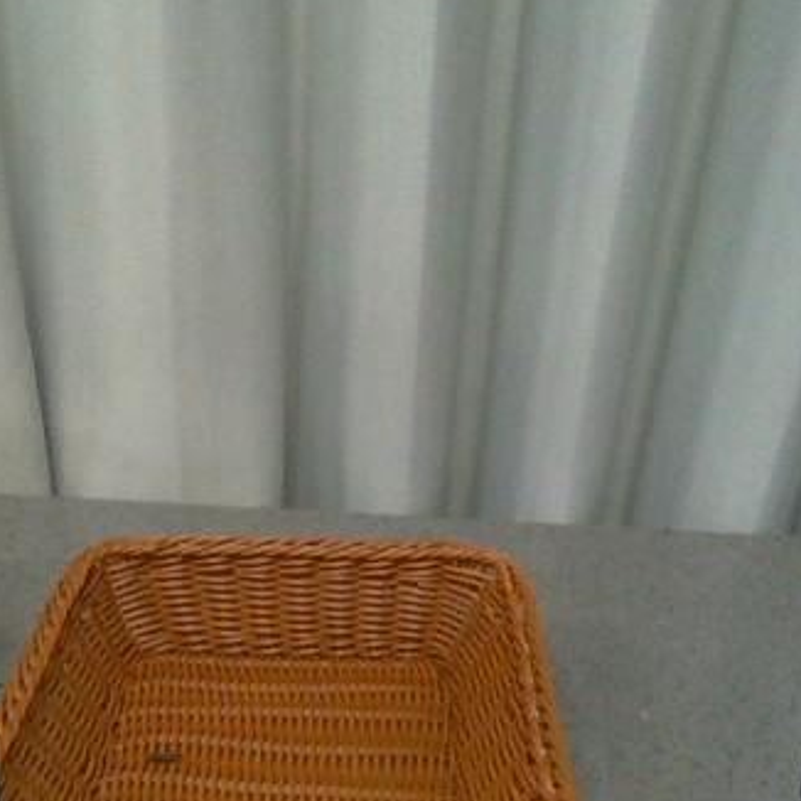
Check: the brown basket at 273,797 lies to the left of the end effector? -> yes
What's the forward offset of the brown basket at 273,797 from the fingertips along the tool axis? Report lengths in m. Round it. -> 0.25
